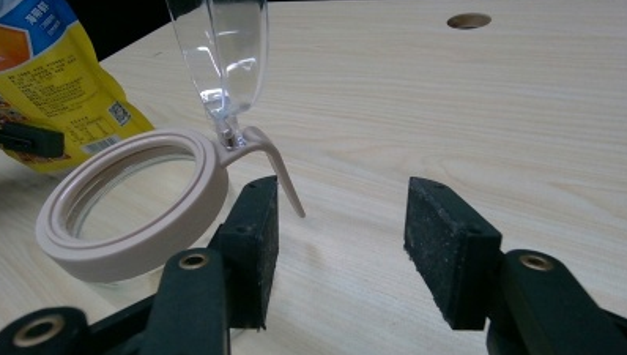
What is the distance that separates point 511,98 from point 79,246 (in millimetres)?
319

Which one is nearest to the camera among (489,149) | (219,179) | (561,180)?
(219,179)

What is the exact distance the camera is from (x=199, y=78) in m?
0.151

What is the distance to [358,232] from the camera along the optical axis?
8.71 inches

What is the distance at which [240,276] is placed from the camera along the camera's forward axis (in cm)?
7.3

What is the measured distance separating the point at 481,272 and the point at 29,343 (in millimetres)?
81

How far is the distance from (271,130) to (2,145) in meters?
0.220

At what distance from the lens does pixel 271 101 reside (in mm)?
364

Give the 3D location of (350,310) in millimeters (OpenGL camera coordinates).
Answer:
(20, -72, -185)

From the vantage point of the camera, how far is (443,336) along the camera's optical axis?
167 millimetres

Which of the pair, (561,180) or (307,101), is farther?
(307,101)

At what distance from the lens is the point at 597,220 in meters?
0.196

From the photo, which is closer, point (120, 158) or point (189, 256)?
point (189, 256)

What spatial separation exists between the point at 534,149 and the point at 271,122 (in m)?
0.221

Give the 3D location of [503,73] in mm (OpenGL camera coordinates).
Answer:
(179, 98, -322)

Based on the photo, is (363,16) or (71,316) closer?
(71,316)

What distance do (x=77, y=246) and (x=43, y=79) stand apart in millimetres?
195

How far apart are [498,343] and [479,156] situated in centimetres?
20.5

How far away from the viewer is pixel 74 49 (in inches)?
9.98

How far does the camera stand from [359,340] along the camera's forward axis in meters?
0.173

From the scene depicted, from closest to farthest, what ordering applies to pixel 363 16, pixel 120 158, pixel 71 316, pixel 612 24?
pixel 71 316 → pixel 120 158 → pixel 612 24 → pixel 363 16

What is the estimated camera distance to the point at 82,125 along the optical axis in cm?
28.3

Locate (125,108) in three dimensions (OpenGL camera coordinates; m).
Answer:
(-0.165, 0.061, -0.298)
